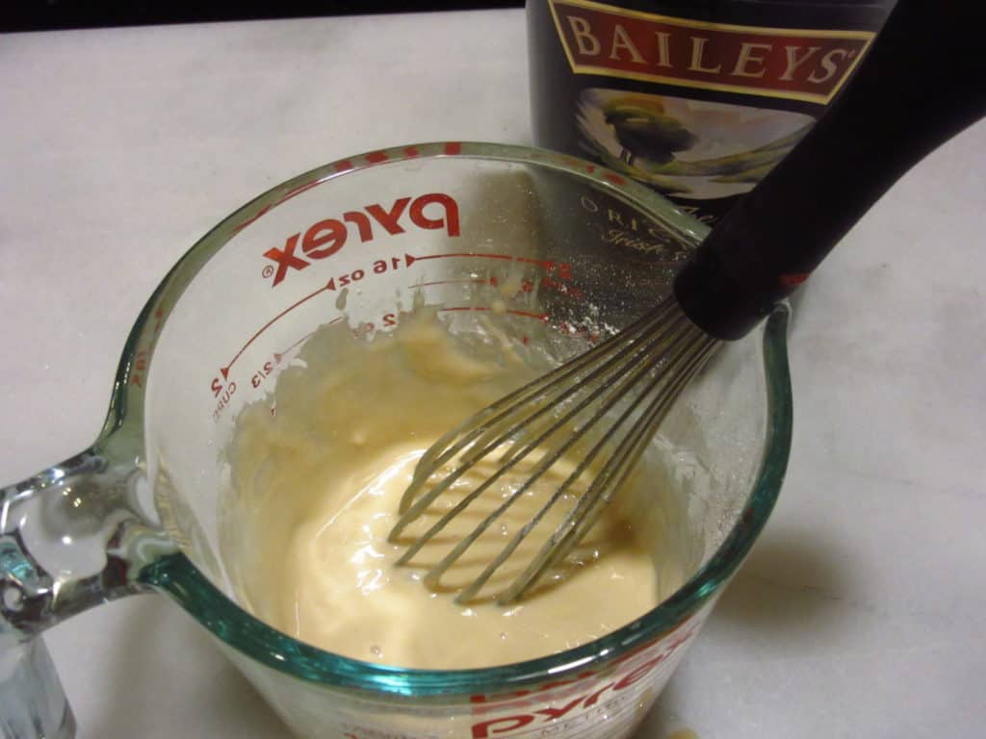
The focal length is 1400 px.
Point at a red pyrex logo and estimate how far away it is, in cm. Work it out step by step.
Location: (366, 230)
Opposite edges: (268, 257), (454, 202)
Apparent size = sqrt((454 - 268)**2 + (257 - 202)**2) = 194 px
Actual size ~ 4.4 cm
Depth = focal length * actual size / apparent size = 1400 * 4.4 / 194 = 31.8 cm
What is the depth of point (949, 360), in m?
0.36
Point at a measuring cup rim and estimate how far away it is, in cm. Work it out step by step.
Location: (468, 679)
Opposite edges: (104, 433), (789, 447)
Apparent size = sqrt((789 - 104)**2 + (447 - 433)**2) = 685 px
Actual size ~ 11.8 cm
Depth = focal length * actual size / apparent size = 1400 * 11.8 / 685 = 24.1 cm
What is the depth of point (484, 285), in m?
0.34
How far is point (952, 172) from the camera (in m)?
0.41
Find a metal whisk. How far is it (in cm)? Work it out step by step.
Location: (557, 431)
Opposite edges: (400, 561), (695, 327)
Apparent size = sqrt((695 - 400)**2 + (561 - 327)**2) = 377 px
Actual size ~ 8.2 cm
Depth = focal length * actual size / apparent size = 1400 * 8.2 / 377 = 30.5 cm
